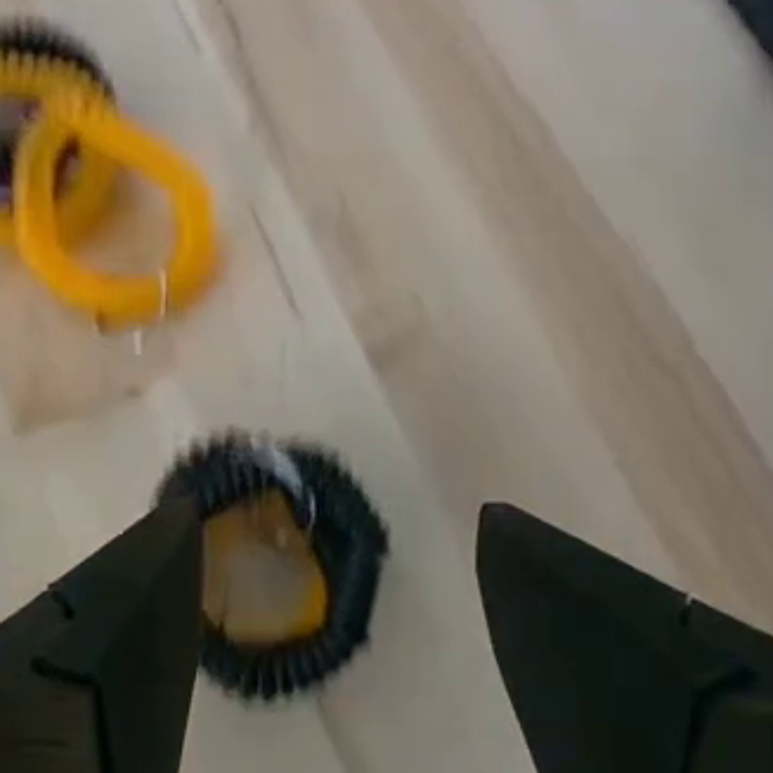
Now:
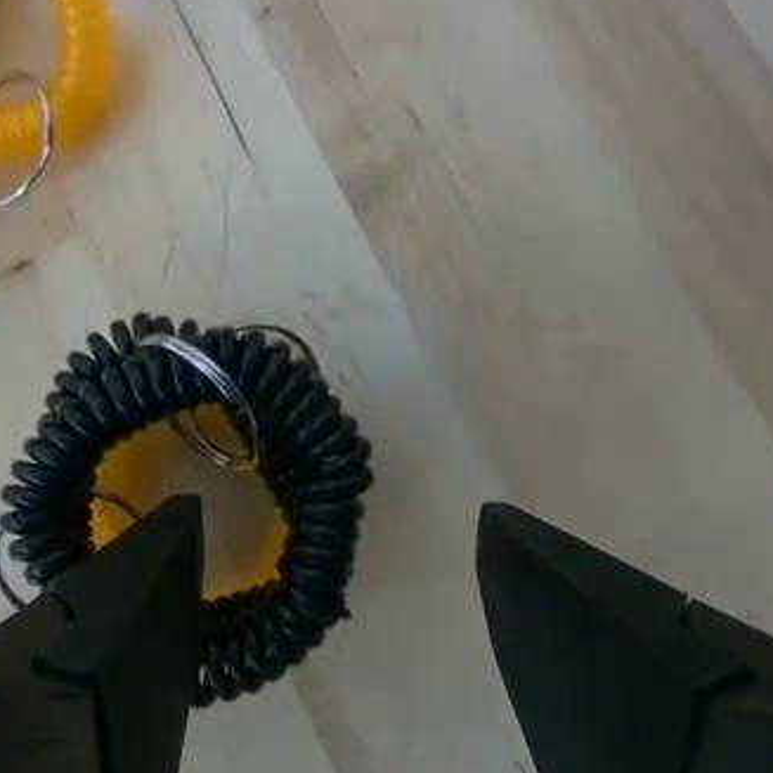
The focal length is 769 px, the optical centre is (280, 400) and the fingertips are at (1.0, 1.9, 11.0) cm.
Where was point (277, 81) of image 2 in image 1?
[323, 275]
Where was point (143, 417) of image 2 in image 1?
[222, 501]
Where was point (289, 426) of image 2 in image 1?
[331, 507]
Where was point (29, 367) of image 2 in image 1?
[134, 466]
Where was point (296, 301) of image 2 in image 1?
[331, 432]
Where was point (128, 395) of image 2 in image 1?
[213, 485]
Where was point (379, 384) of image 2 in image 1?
[390, 495]
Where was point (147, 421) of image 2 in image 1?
[226, 504]
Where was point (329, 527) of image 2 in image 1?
[357, 579]
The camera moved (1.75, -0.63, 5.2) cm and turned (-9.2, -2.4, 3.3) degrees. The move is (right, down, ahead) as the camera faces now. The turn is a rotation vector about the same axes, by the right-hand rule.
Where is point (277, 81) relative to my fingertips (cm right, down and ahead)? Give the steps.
In image 1: (323, 275)
Lens distortion: small
Without the rotation = (323, 275) rotated by (9.2, 2.4, -3.3) degrees = (347, 140)
Shift in x = 347 - 277 = 70 px
Pixels from centre = 347 - 280 = 67 px
Depth = (focal length · move right - pixels from centre · move ahead) / shift = (769 · 1.75 - 67 · 5.2) / 70 = (1345.75 - 348.4) / 70 = 997.35 / 70 = 14.2 cm
Right of the camera = (x - centre x) · depth / focal length = (277 - 280) · 14.2 / 769 = -0.1 cm
Down from the camera = (y - centre y) · depth / focal length = (81 - 400) · 14.2 / 769 = -5.9 cm
Offset = (right, down, depth) - fingertips = (-0.1, -5.9, 14.2) - (1.0, 1.9, 11.0) = (-1.1, -7.8, 3.2) cm
Between the fingers? no
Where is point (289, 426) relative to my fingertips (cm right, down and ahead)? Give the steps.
In image 1: (331, 507)
Lens distortion: small
Without the rotation = (331, 507) rotated by (9.2, 2.4, -3.3) degrees = (365, 379)
Shift in x = 365 - 289 = 76 px
Pixels from centre = 365 - 280 = 85 px
Depth = (focal length · move right - pixels from centre · move ahead) / shift = (769 · 1.75 - 85 · 5.2) / 76 = (1345.75 - 442) / 76 = 903.75 / 76 = 11.9 cm
Right of the camera = (x - centre x) · depth / focal length = (289 - 280) · 11.9 / 769 = 0.1 cm
Down from the camera = (y - centre y) · depth / focal length = (426 - 400) · 11.9 / 769 = 0.4 cm
Offset = (right, down, depth) - fingertips = (0.1, 0.4, 11.9) - (1.0, 1.9, 11.0) = (-0.9, -1.5, 0.9) cm
Between the fingers? maybe
